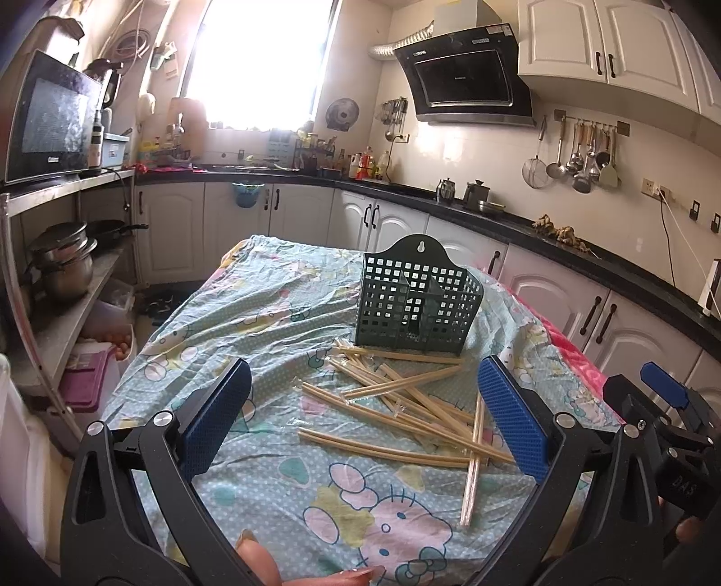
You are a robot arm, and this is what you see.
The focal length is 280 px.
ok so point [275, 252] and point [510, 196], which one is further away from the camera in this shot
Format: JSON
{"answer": "point [510, 196]"}

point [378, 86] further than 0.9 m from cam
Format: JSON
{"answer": true}

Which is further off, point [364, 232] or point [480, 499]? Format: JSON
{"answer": "point [364, 232]"}

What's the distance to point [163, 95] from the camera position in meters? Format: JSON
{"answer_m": 1.2}

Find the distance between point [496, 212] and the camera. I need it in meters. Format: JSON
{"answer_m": 1.2}

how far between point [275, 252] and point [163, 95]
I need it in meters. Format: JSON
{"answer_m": 1.7}

